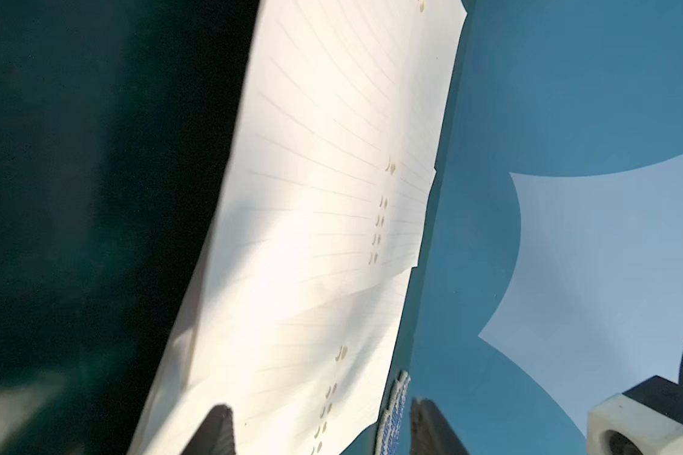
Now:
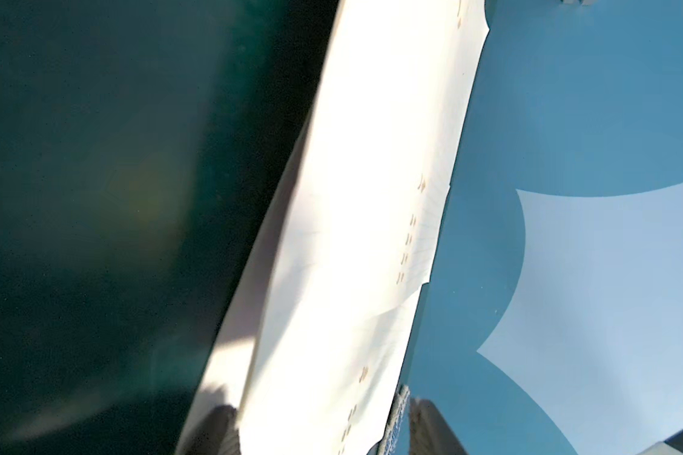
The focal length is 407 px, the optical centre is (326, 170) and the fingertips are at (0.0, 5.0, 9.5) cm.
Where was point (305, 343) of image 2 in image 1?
[254, 316]
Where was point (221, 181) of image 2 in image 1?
[140, 158]
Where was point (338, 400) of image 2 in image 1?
[310, 376]
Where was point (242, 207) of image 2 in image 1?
[167, 183]
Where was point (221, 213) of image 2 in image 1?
[141, 188]
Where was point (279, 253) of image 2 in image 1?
[215, 230]
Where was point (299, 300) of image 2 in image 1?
[244, 277]
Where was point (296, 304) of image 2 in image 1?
[241, 280]
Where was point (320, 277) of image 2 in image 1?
[269, 254]
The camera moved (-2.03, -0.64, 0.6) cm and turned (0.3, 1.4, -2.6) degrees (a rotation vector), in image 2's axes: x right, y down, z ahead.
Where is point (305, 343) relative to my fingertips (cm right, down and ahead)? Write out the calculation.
In image 1: (254, 316)
Lens distortion: small
Without the rotation = (254, 316) rotated by (-0.3, -1.4, 2.6) degrees = (237, 315)
Disparity in x = 237 - 305 = -68 px
Pixels from centre = 237 - 326 = -89 px
Depth = (focal length * move right - pixels from centre * move ahead) / disparity = (407 * (-2.03) - (-89) * 0.6) / (-68) = (-826.21 - (-53.4)) / (-68) = -772.81 / (-68) = 11.4 cm
Right of the camera ~ -0.6 cm
Down from the camera ~ 4.5 cm
Offset = (right, down, depth) - fingertips = (-0.6, 4.5, 11.4) - (0.0, 5.0, 9.5) = (-0.6, -0.5, 1.9) cm
Between the fingers? no
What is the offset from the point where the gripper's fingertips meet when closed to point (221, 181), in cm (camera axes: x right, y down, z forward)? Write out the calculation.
In image 1: (140, 158)
Lens distortion: small
Without the rotation = (140, 158) rotated by (-0.3, -1.4, 2.6) degrees = (129, 151)
Disparity in x = 129 - 221 = -92 px
Pixels from centre = 129 - 326 = -197 px
Depth = (focal length * move right - pixels from centre * move ahead) / disparity = (407 * (-2.03) - (-197) * 0.6) / (-92) = (-826.21 - (-118.2)) / (-92) = -708.01 / (-92) = 7.7 cm
Right of the camera = (x - centre x) * depth / focal length = (221 - 326) * 7.7 / 407 = -2.0 cm
Down from the camera = (y - centre y) * depth / focal length = (181 - 170) * 7.7 / 407 = 0.2 cm
Offset = (right, down, depth) - fingertips = (-2.0, 0.2, 7.7) - (0.0, 5.0, 9.5) = (-2.0, -4.8, -1.8) cm
Between the fingers? no
